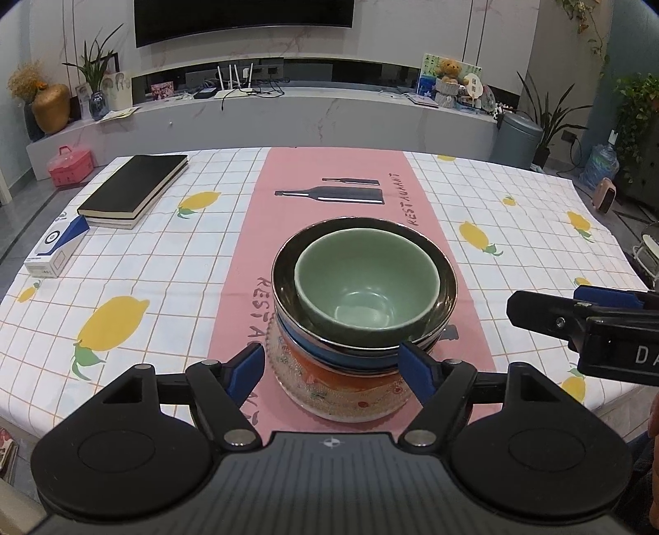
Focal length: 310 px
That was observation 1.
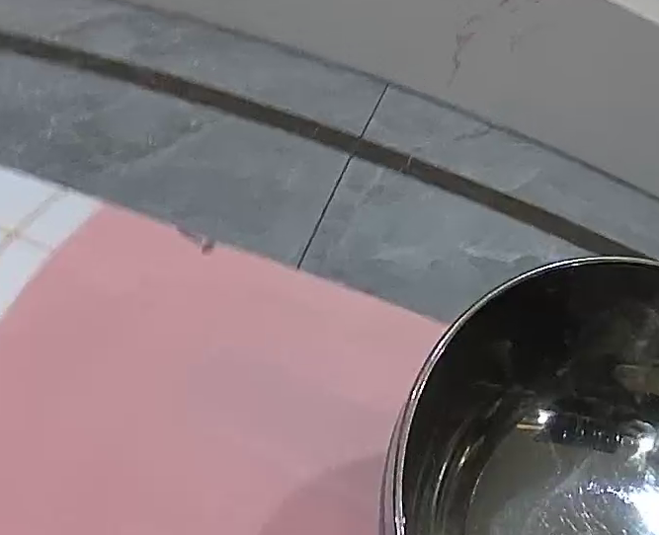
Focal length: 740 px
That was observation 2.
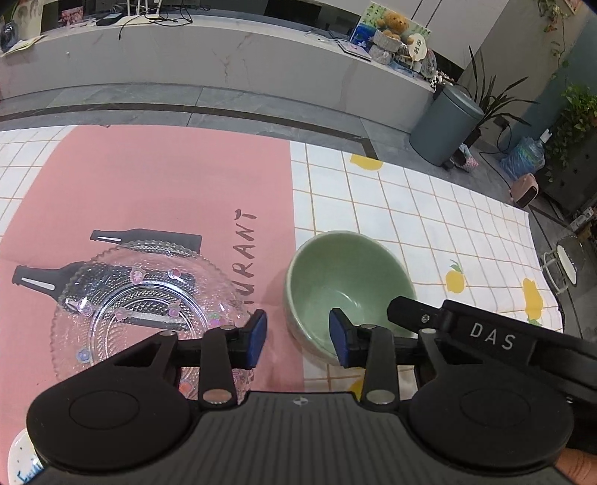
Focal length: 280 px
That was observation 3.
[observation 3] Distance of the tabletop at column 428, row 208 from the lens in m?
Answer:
Depth: 0.351 metres.
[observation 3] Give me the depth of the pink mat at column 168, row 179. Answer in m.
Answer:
It's about 0.247 metres away.
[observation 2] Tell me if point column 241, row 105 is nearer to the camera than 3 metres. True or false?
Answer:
True.
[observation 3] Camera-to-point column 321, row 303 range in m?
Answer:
It's 0.207 metres away.
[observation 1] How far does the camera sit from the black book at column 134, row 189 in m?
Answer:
It's about 0.443 metres away.
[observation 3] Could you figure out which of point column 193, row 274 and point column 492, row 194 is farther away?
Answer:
Farther: point column 492, row 194
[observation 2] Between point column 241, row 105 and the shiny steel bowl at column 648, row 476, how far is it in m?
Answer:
Approximately 1.023 metres.
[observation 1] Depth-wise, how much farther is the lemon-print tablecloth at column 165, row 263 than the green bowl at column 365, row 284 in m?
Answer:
That's about 0.121 metres.
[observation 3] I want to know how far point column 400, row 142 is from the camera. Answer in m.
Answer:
Roughly 1.297 metres from the viewpoint.
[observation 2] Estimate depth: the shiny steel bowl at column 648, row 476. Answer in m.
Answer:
It's about 0.184 metres away.
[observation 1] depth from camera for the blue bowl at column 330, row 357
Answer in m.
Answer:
Close to 0.179 metres.
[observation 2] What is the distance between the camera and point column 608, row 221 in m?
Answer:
I'd estimate 1.164 metres.
